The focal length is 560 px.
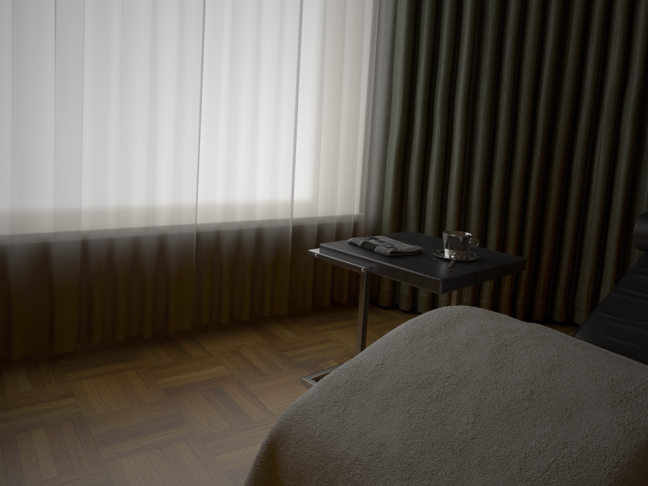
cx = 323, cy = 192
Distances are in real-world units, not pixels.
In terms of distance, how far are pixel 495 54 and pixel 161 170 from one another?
5.25ft

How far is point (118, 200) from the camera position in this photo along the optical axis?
2133mm

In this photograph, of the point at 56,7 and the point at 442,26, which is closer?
the point at 56,7

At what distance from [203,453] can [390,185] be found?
159cm

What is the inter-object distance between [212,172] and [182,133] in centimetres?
21

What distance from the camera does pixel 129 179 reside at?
2.15 metres

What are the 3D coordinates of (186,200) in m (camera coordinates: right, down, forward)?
(-0.56, 0.03, 2.28)

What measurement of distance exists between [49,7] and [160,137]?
59 centimetres

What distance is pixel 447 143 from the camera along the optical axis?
2744 millimetres

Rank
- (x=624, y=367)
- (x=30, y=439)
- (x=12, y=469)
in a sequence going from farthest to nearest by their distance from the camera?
(x=30, y=439)
(x=12, y=469)
(x=624, y=367)

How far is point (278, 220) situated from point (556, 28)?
1.55m

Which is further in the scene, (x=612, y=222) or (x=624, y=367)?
(x=612, y=222)

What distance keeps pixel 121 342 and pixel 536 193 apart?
198 cm

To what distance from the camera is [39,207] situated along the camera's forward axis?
2.01 meters

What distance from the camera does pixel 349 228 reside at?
9.05 feet

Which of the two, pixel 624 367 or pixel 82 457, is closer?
pixel 624 367

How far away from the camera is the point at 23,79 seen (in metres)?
1.90

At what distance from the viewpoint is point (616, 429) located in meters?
0.89

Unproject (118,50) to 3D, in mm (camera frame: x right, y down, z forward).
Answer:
(-765, -529, 2076)

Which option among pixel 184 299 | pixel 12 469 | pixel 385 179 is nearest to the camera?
pixel 12 469

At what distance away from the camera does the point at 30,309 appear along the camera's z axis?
79.7 inches

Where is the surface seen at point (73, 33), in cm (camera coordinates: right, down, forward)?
(-88, -56, 196)

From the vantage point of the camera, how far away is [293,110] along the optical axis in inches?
98.3
